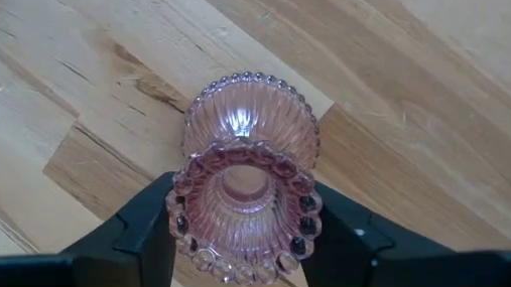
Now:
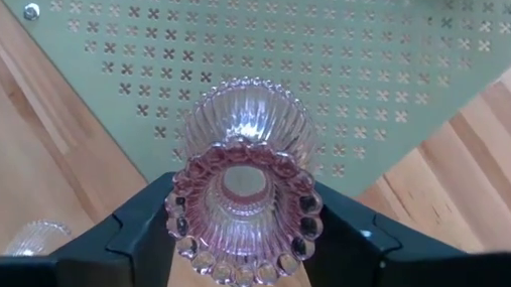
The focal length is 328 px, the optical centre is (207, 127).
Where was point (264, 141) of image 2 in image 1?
moved
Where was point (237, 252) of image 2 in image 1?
moved
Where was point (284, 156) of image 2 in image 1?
moved
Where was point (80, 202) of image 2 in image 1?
out of view
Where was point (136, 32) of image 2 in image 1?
out of view
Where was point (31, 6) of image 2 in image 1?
out of view
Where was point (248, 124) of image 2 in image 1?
moved
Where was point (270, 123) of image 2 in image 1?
moved
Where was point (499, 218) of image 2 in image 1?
out of view
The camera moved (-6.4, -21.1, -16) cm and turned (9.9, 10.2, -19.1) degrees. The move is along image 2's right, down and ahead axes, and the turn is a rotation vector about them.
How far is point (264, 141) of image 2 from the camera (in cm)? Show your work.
In image 1: it moved, so can't triangulate
Depth ~ 8.0 cm
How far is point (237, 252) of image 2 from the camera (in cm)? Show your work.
In image 1: it moved, so can't triangulate
Depth ~ 8.2 cm
